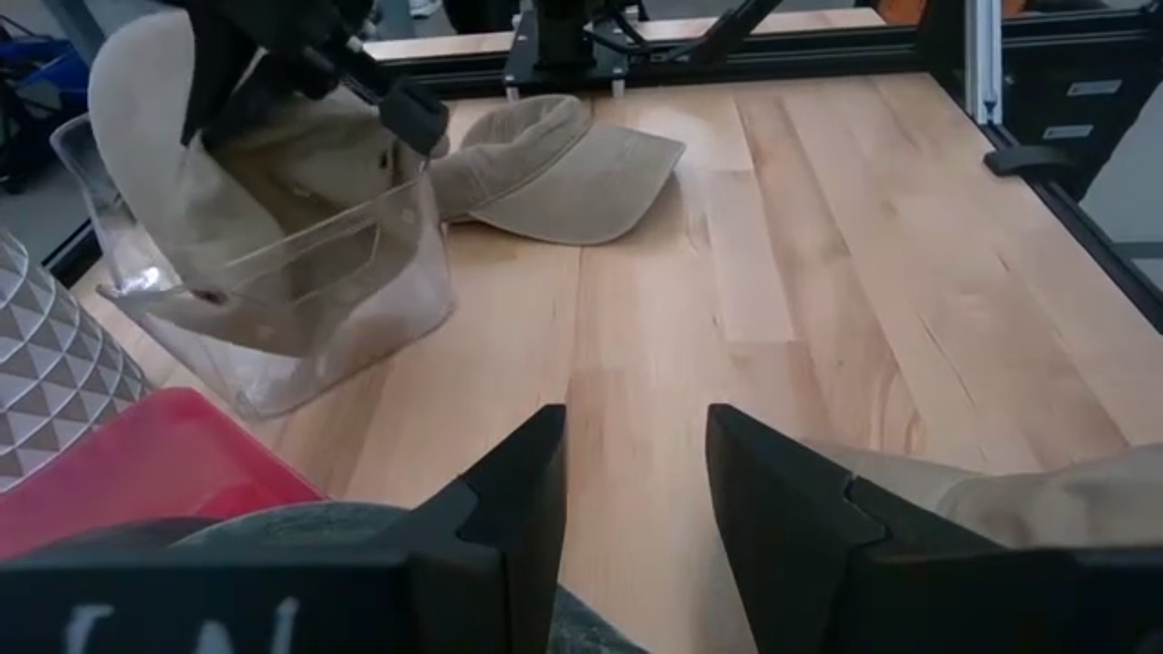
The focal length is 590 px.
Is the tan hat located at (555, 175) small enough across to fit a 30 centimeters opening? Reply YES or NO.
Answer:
YES
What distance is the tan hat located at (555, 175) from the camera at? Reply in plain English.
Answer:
In camera coordinates, the tan hat located at (555, 175) has a depth of 18.0 inches.
